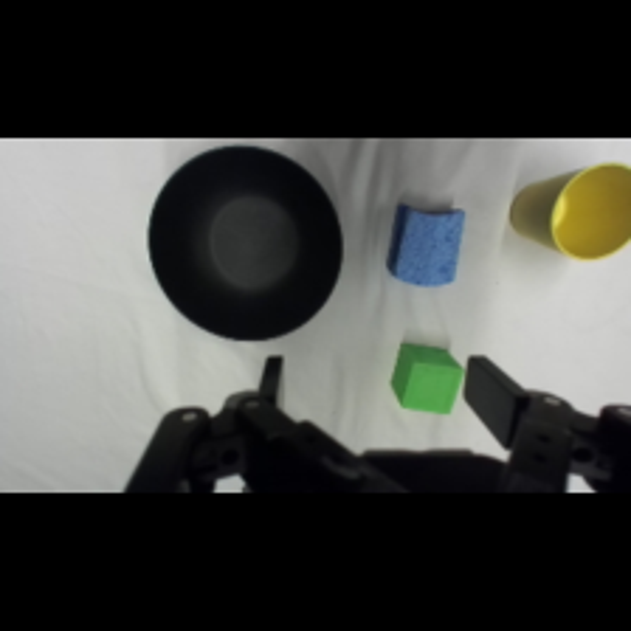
**Question:** Guess how far the green block at (426,378) is from the lens.
**Answer:** 36.4 centimetres

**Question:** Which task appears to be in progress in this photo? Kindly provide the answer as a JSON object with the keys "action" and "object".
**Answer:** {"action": "reaching to grasp", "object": "green block"}

**Question:** How far would I have to move to get from the cup at (581,212) to the bowl at (246,243) in a straight line?
**Answer:** 33.9 centimetres

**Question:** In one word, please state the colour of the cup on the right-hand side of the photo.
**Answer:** Yellow

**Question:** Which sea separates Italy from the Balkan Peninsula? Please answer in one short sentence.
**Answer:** The Adriatic Sea separates Italy from the Balkan Peninsula.

**Question:** How far is the cup at (581,212) from where the picture was taken?
**Answer:** 33.6 centimetres

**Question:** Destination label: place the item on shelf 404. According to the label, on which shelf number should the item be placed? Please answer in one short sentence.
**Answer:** The item should be placed on shelf 404.

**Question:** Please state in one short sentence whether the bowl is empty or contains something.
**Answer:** The bowl is empty.

**Question:** Please report the distance between the lens and the bowl at (246,243).
**Answer:** 36.4 centimetres

